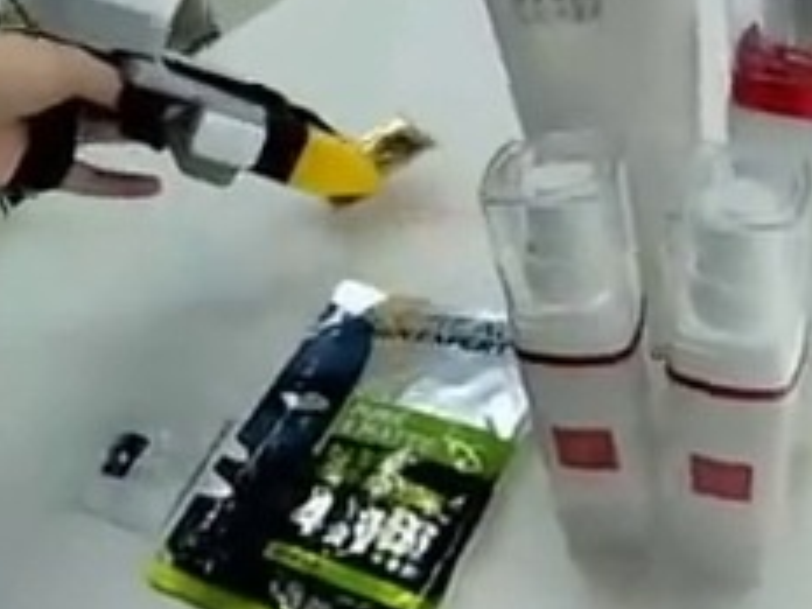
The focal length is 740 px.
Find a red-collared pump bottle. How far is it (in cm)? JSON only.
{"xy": [551, 190], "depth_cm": 14.2}
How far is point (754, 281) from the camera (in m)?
0.13
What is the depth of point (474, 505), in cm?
23.9
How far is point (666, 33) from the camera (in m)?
0.16
